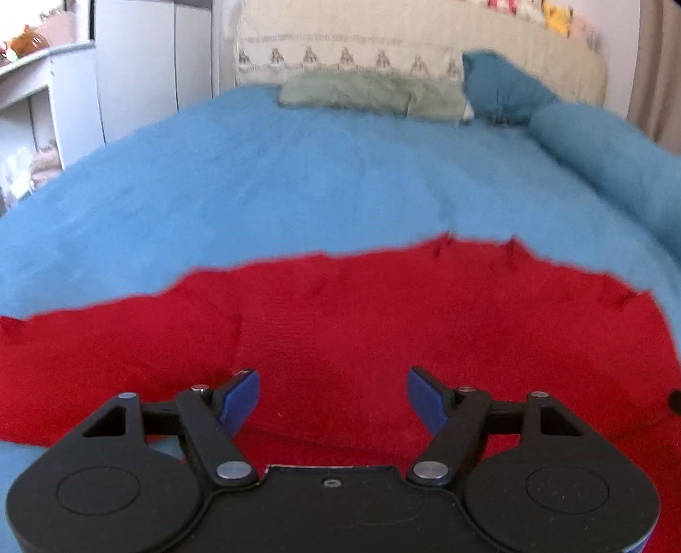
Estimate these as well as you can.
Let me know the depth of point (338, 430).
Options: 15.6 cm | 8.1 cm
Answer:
15.6 cm
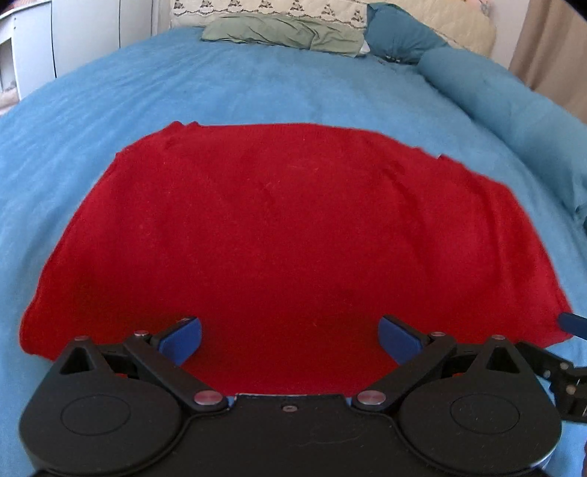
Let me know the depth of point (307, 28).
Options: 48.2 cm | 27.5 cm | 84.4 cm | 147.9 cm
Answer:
84.4 cm
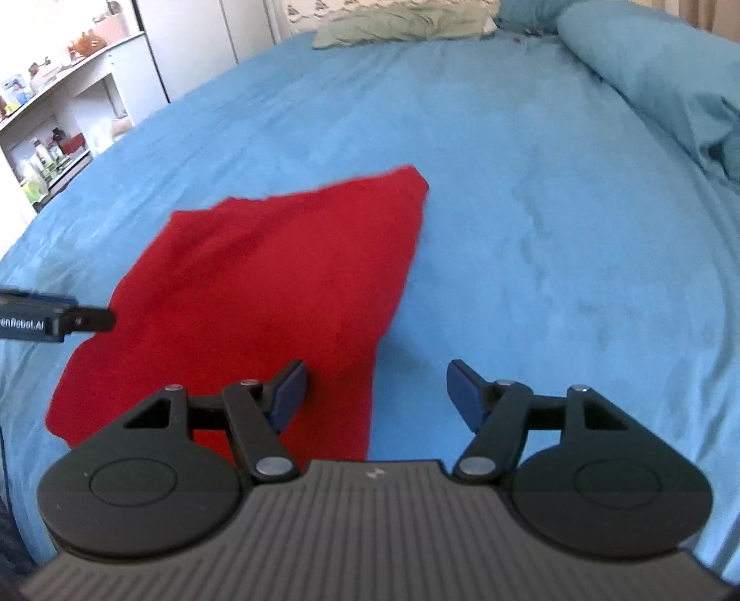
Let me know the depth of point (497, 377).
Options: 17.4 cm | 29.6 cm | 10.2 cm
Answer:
17.4 cm
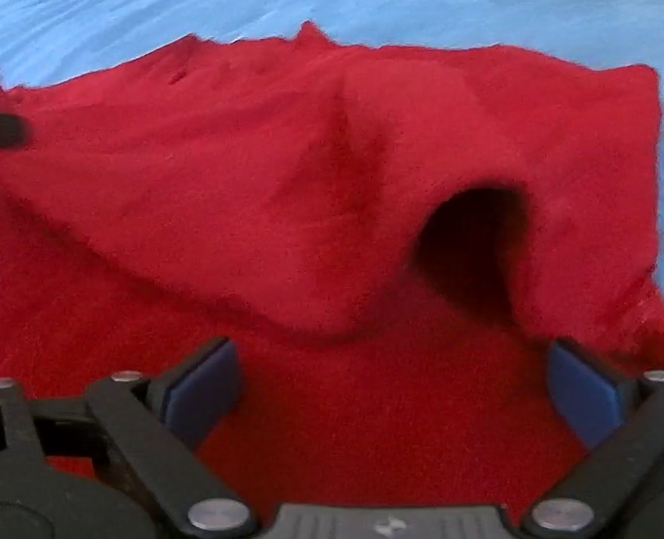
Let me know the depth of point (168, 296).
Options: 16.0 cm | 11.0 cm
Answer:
16.0 cm
